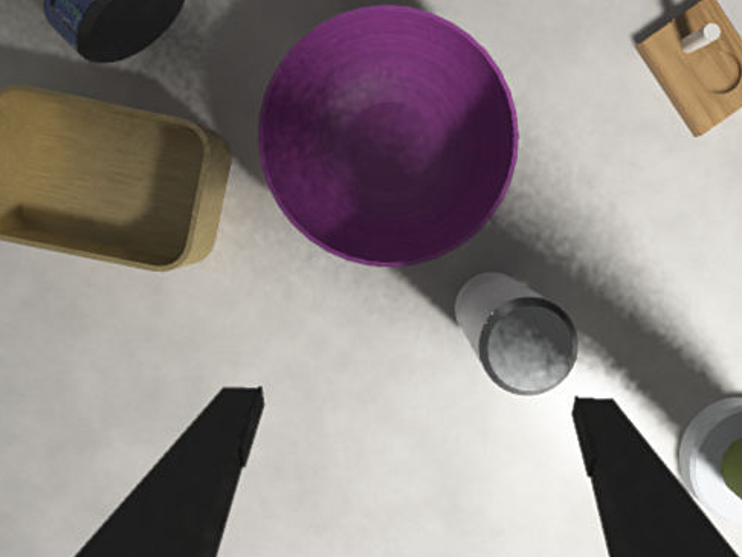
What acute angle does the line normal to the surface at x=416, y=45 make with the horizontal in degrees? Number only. 30
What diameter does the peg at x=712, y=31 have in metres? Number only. 0.011
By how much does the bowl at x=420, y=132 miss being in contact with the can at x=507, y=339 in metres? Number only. 0.031
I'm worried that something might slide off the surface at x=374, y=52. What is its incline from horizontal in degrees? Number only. 53
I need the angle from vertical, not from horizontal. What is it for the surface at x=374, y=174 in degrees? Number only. 90
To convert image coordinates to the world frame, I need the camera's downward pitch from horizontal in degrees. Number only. 83
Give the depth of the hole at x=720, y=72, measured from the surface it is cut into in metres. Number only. 0.004
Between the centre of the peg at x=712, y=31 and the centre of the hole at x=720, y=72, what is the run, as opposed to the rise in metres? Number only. 0.031
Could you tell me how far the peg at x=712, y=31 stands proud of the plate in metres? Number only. 0.034
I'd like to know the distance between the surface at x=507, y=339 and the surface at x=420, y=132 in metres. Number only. 0.183
